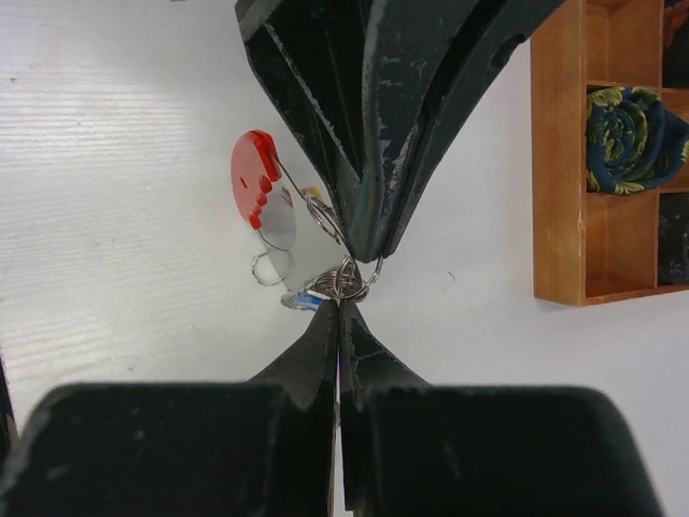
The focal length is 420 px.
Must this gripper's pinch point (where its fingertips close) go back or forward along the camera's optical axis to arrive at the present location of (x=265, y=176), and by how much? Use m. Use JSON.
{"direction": "forward", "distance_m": 0.025}

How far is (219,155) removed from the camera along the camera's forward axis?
0.269 metres

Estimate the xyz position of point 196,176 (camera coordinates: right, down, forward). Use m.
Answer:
(-0.094, -0.053, 0.265)

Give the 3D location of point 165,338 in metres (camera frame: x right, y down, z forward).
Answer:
(-0.114, 0.050, 0.267)

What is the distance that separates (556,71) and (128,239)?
1.099ft

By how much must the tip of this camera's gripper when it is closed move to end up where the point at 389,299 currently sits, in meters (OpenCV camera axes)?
(0.036, 0.014, 0.171)

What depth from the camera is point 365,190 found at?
0.381ft

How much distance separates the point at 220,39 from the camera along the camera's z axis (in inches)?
10.38

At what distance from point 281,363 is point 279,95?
8.1 cm

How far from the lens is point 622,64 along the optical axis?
36.3 centimetres

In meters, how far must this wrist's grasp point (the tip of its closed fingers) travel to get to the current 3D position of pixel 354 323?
0.035

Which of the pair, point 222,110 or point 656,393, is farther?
point 656,393

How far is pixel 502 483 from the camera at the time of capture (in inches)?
1.14

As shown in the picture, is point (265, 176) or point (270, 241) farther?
point (270, 241)

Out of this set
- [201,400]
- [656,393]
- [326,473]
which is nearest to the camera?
[201,400]

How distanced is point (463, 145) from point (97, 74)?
0.256m

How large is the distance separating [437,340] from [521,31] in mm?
280

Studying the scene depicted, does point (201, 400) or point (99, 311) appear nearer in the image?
point (201, 400)

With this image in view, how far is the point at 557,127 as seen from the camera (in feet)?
1.088

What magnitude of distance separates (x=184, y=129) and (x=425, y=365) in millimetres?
246

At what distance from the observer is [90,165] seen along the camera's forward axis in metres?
0.245

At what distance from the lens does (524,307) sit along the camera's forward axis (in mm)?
368

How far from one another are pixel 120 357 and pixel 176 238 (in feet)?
0.265

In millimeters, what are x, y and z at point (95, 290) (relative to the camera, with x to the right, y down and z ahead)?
(-150, 18, 251)

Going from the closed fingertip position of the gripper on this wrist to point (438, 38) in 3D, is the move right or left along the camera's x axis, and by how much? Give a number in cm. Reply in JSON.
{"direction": "right", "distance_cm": 1.9}

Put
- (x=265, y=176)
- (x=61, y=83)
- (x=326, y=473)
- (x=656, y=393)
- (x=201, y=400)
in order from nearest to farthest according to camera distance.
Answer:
(x=201, y=400), (x=326, y=473), (x=265, y=176), (x=61, y=83), (x=656, y=393)

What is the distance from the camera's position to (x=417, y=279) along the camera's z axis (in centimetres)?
32.8
